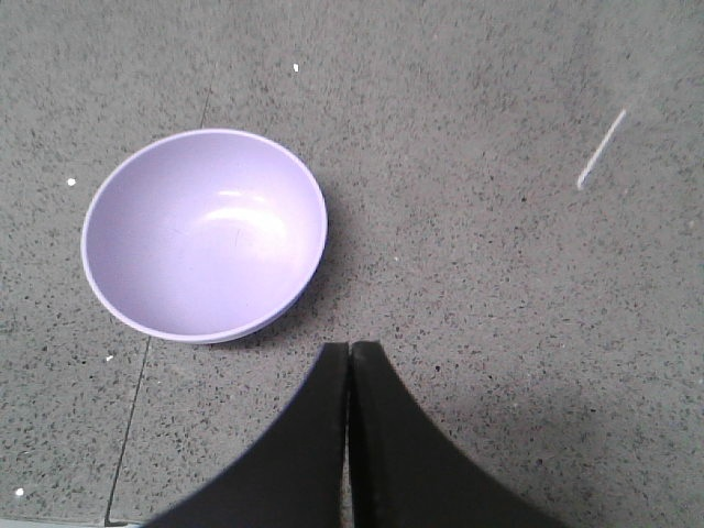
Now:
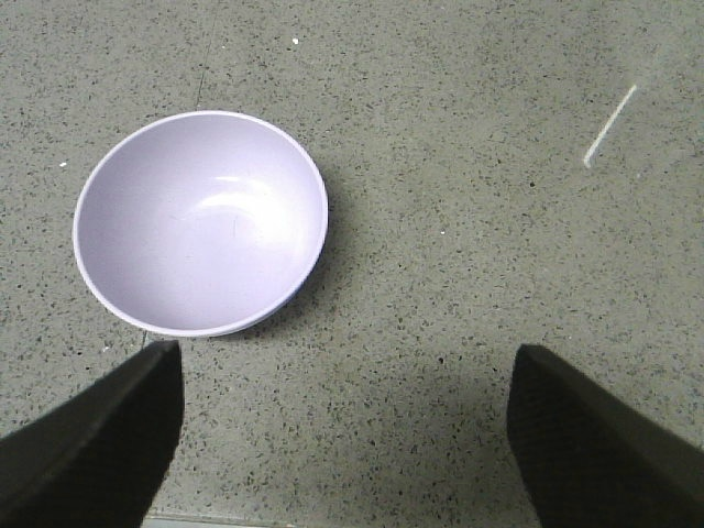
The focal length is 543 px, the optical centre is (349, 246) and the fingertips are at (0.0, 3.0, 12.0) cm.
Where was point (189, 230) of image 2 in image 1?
[193, 242]
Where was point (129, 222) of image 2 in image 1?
[135, 236]
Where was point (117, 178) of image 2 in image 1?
[123, 194]
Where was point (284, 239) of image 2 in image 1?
[285, 251]
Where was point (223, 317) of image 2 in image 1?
[225, 325]
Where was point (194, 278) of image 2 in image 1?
[197, 289]
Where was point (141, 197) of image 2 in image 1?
[147, 211]
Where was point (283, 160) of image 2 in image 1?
[284, 176]
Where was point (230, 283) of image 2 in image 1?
[232, 293]
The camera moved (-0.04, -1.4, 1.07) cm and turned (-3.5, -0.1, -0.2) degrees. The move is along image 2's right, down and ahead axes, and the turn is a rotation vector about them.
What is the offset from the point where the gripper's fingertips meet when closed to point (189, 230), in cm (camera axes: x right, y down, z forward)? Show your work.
Same point in image 1: (193, 242)
Lens distortion: small
Without the rotation = (193, 242) rotated by (3.5, 0.1, 0.2) degrees = (194, 208)
Disparity in y = 208 − 230 = -22 px
Pixels from centre = 208 − 246 = -38 px
Depth = (focal length × move down − pixels from centre × move ahead) / disparity = (543 × (-1.4) − (-38) × 1.07) / (-22) = (-760.2 − (-40.66)) / (-22) = -719.54 / (-22) = 32.7 cm
Right of the camera = (x − centre x) × depth / focal length = (189 − 349) × 32.7 / 543 = -9.6 cm
Down from the camera = (y − centre y) × depth / focal length = (230 − 246) × 32.7 / 543 = -1.0 cm
From the fingertips = (right, down, depth) − fingertips = (-9.6, -1.0, 32.7) − (0.0, 3.0, 12.0) = (-9.6, -4.0, 20.7) cm
Between the fingers? no
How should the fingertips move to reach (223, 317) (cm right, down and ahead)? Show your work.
Same point in image 1: (225, 325)
Lens distortion: small
Without the rotation = (225, 325) rotated by (3.5, 0.1, 0.2) degrees = (227, 291)
Disparity in y = 291 − 317 = -26 px
Pixels from centre = 291 − 246 = 45 px
Depth = (focal length × move down − pixels from centre × move ahead) / disparity = (543 × (-1.4) − 45 × 1.07) / (-26) = (-760.2 − 48.15) / (-26) = -808.35 / (-26) = 31.1 cm
Right of the camera = (x − centre x) × depth / focal length = (223 − 349) × 31.1 / 543 = -7.2 cm
Down from the camera = (y − centre y) × depth / focal length = (317 − 246) × 31.1 / 543 = 4.1 cm
From the fingertips = (right, down, depth) − fingertips = (-7.2, 4.1, 31.1) − (0.0, 3.0, 12.0) = (-7.2, 1.1, 19.1) cm
Between the fingers? no
